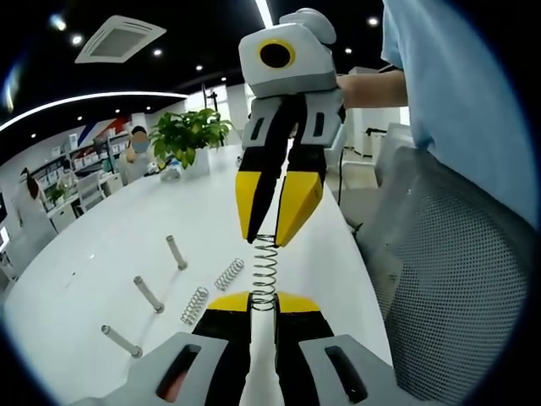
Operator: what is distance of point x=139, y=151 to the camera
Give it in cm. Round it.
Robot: 125 centimeters
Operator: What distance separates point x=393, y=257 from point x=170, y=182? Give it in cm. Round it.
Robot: 88 centimeters
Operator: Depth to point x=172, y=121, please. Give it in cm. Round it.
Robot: 60 centimeters
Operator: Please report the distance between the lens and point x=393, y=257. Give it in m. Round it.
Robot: 0.19 meters
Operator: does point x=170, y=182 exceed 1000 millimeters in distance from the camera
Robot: no
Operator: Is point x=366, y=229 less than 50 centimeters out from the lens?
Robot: yes
